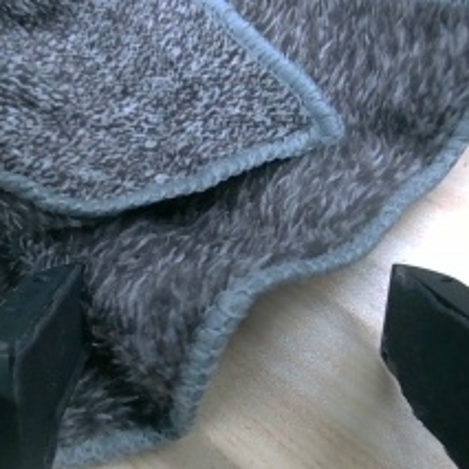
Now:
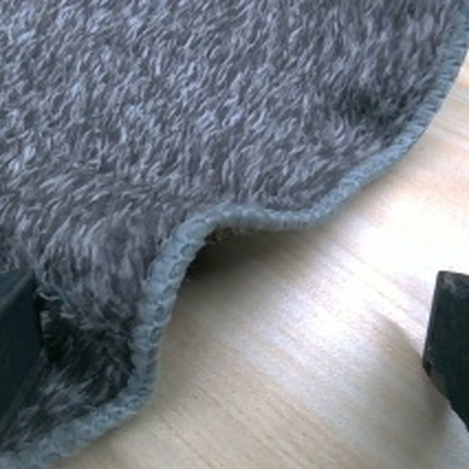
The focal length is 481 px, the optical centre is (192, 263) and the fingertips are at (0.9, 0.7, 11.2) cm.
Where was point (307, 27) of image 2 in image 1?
[337, 40]
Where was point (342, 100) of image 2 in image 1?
[377, 119]
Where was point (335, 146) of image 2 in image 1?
[374, 168]
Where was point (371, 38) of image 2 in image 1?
[403, 51]
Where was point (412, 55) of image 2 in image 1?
[447, 72]
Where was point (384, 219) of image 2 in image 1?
[421, 237]
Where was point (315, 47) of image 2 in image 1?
[347, 62]
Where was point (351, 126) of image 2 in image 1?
[388, 146]
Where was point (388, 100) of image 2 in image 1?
[425, 119]
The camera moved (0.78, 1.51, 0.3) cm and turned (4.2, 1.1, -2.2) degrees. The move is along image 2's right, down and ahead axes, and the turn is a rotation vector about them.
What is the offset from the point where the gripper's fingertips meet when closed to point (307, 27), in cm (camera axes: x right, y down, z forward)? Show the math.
In image 1: (337, 40)
Lens distortion: small
With the camera's turn undone = (337, 40) rotated by (-4.2, -1.1, 2.2) degrees = (330, 88)
Parallax in y = 88 - 27 = 61 px
Pixels from centre = 88 - 263 = -175 px
Depth = (focal length * move down - pixels from centre * move ahead) / parallax = (481 * 1.51 - (-175) * 0.3) / 61 = (726.31 - (-52.5)) / 61 = 778.81 / 61 = 12.8 cm
Right of the camera = (x - centre x) * depth / focal length = (307 - 192) * 12.8 / 481 = 3.1 cm
Down from the camera = (y - centre y) * depth / focal length = (27 - 263) * 12.8 / 481 = -6.3 cm
From the fingertips = (right, down, depth) - fingertips = (3.1, -6.3, 12.8) - (0.9, 0.7, 11.2) = (2.2, -7.0, 1.6) cm
Between the fingers? no
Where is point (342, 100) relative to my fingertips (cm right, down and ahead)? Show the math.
In image 1: (377, 119)
Lens distortion: small
With the camera's turn undone = (377, 119) rotated by (-4.2, -1.1, 2.2) degrees = (368, 164)
Parallax in y = 164 - 100 = 64 px
Pixels from centre = 164 - 263 = -99 px
Depth = (focal length * move down - pixels from centre * move ahead) / parallax = (481 * 1.51 - (-99) * 0.3) / 64 = (726.31 - (-29.7)) / 64 = 756.01 / 64 = 11.8 cm
Right of the camera = (x - centre x) * depth / focal length = (342 - 192) * 11.8 / 481 = 3.7 cm
Down from the camera = (y - centre y) * depth / focal length = (100 - 263) * 11.8 / 481 = -4.0 cm
From the fingertips = (right, down, depth) - fingertips = (3.7, -4.0, 11.8) - (0.9, 0.7, 11.2) = (2.8, -4.7, 0.6) cm
Between the fingers? no
